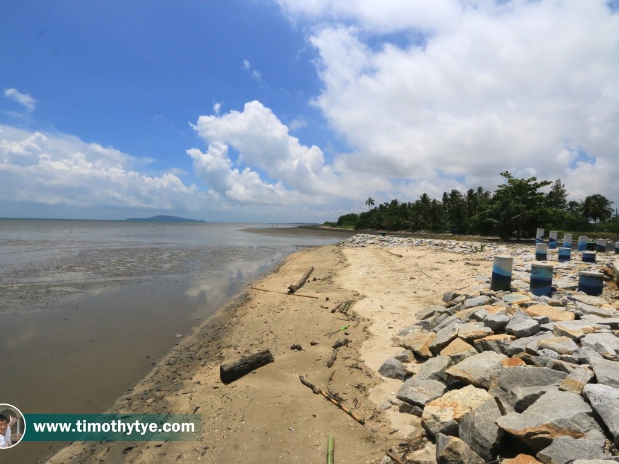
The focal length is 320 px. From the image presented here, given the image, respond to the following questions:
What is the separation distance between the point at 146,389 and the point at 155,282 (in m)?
10.1

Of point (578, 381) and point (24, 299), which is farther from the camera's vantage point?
point (24, 299)

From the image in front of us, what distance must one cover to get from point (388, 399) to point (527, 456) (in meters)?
1.92

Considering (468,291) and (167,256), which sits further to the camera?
(167,256)

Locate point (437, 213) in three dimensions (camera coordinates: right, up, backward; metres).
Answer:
(26.64, 3.71, -69.37)

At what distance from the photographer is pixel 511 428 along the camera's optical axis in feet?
10.4

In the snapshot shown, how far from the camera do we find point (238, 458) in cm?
378

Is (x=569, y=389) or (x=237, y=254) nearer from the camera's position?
(x=569, y=389)

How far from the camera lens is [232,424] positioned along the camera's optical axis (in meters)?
4.40

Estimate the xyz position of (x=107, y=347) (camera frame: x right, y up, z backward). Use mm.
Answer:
(-4802, -2750, -7479)

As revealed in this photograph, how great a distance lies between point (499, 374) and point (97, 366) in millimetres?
7276

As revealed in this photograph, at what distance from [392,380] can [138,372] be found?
4.93 meters

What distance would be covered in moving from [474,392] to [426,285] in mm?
7939

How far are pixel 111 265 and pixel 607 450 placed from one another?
2193cm

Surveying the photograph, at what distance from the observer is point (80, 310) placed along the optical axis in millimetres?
10148

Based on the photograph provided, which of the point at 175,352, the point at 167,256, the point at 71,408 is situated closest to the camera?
the point at 71,408

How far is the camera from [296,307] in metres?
10.3

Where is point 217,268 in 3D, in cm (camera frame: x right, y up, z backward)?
(-565, -228, -1956)

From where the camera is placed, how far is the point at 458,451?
316 centimetres

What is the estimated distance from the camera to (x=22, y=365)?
6.46m

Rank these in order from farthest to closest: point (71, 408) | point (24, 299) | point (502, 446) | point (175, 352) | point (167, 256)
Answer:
point (167, 256) → point (24, 299) → point (175, 352) → point (71, 408) → point (502, 446)

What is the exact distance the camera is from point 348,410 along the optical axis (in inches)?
174

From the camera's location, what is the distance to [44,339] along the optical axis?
307 inches
